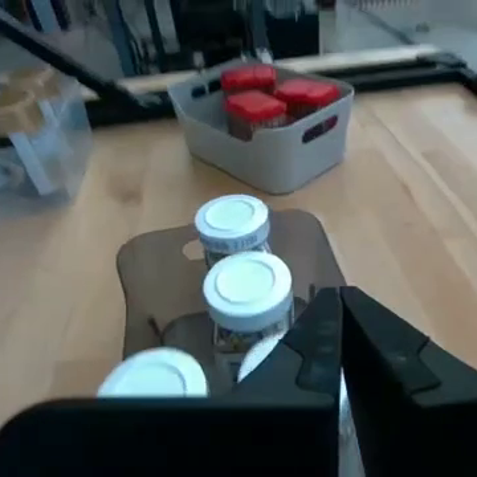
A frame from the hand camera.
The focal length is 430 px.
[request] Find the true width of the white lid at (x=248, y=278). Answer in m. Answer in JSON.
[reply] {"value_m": 0.044}
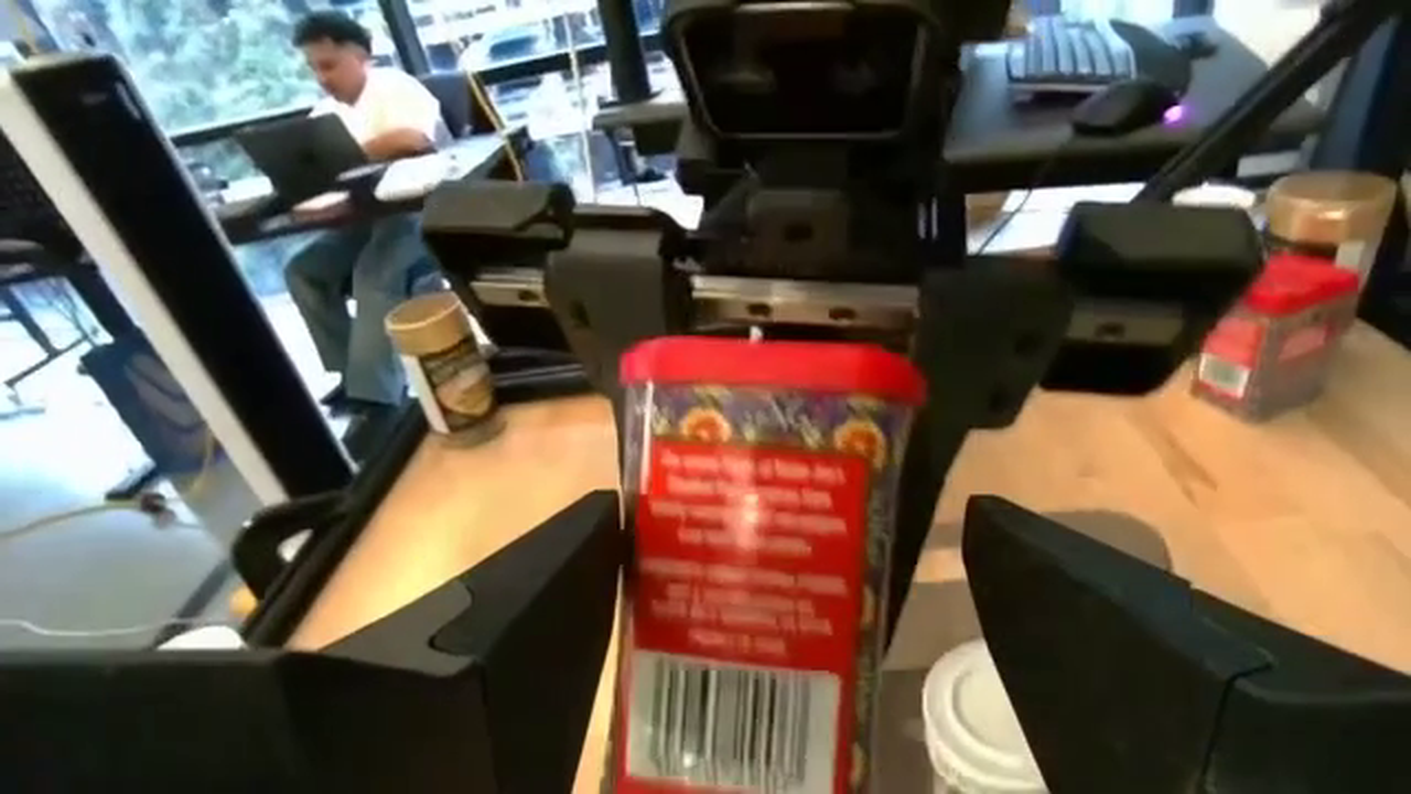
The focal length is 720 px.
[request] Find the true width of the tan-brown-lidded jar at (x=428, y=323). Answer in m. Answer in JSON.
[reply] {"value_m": 0.054}
